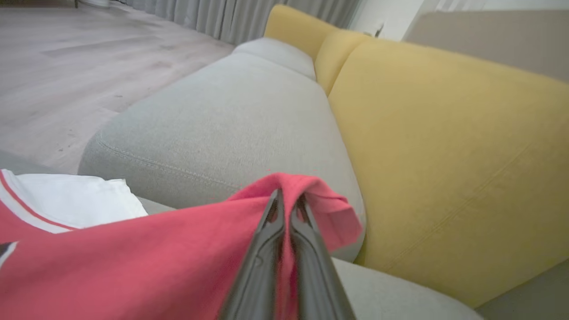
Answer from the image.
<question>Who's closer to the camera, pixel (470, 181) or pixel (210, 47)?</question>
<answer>pixel (470, 181)</answer>
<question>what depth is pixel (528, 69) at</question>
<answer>0.566 m</answer>
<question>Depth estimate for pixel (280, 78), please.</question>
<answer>0.941 m</answer>
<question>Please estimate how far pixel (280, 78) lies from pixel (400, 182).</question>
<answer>0.707 m</answer>
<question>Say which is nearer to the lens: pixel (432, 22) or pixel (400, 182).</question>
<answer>pixel (400, 182)</answer>
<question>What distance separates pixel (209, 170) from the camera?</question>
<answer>0.379 m</answer>
